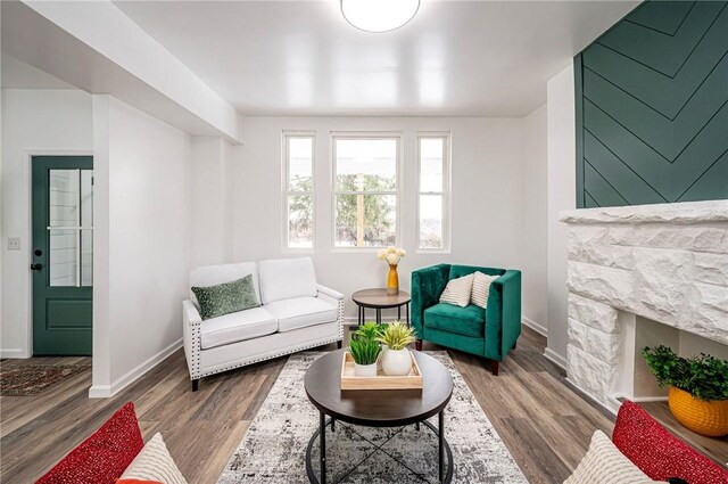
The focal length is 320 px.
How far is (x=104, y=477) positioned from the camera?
2.54 feet

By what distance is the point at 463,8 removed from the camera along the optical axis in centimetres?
205

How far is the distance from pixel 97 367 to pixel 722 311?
401 centimetres

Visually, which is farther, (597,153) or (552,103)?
(552,103)

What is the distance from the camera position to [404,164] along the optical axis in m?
4.21

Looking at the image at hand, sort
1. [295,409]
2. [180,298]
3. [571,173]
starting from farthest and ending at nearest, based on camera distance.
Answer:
[180,298]
[571,173]
[295,409]

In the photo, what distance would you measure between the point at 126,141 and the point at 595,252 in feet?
12.6

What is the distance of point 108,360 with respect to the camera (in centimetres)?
254

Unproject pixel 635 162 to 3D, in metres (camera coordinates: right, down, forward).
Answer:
(1.84, -0.54, 2.20)

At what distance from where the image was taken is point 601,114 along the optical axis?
2.47m

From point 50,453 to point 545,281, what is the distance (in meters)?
4.45

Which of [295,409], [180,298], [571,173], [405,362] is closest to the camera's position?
[405,362]

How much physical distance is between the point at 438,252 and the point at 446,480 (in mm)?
2895

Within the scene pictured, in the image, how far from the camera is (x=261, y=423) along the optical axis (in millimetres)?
2166

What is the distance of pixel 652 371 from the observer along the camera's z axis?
2.18m

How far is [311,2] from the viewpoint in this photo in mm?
2010

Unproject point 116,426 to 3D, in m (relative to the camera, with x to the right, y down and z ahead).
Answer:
(-0.70, 0.52, 0.92)

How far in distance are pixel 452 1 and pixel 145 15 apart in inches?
78.2

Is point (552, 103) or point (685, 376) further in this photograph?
point (552, 103)

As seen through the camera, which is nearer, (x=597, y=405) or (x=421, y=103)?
(x=597, y=405)

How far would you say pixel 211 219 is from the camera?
3.85m

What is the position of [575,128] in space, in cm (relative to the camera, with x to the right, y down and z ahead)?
(180, -97, 276)

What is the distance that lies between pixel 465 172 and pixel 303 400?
327 centimetres
